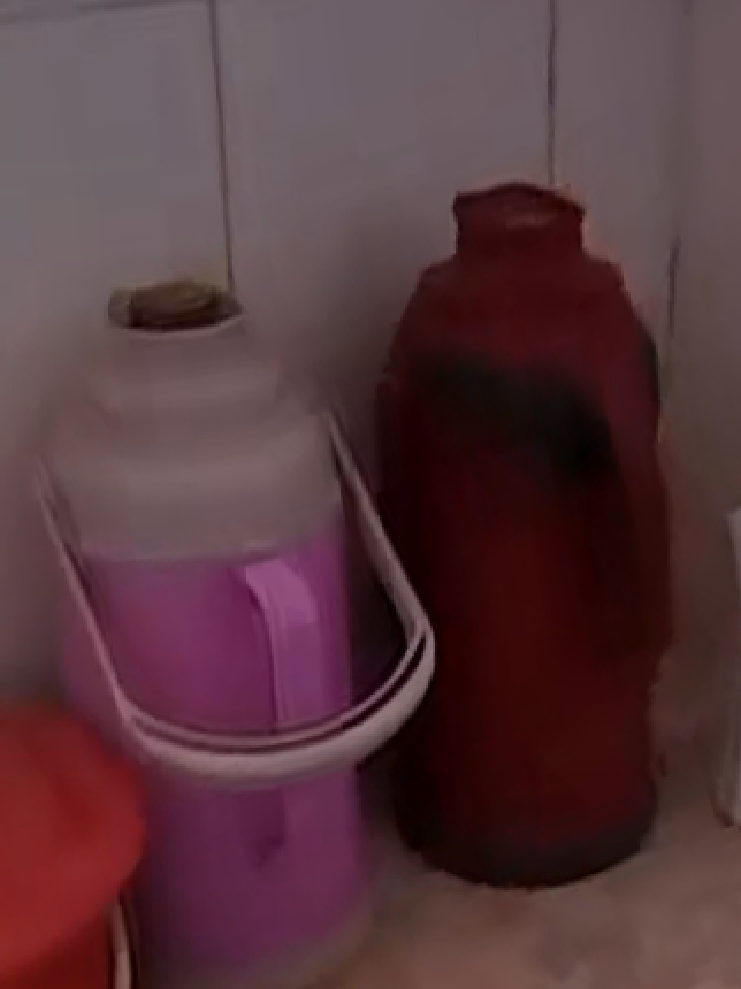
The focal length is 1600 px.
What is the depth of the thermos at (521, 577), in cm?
89.5
